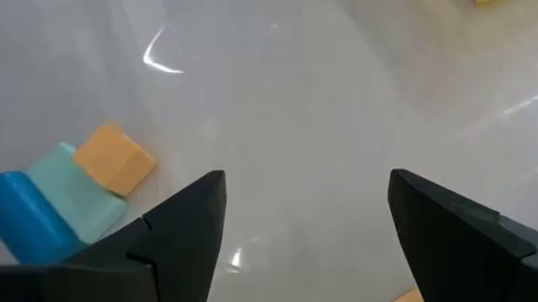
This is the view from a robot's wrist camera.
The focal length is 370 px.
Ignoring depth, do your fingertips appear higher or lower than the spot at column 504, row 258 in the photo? higher
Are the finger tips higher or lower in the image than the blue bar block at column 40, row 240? higher
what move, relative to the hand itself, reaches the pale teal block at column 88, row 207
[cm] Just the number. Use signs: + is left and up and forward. +12.3, -6.2, +8.5
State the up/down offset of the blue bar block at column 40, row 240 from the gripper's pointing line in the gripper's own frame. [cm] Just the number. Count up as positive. -7.2
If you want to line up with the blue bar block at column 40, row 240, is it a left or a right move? left
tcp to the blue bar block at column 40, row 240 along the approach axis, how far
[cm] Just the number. 6.7
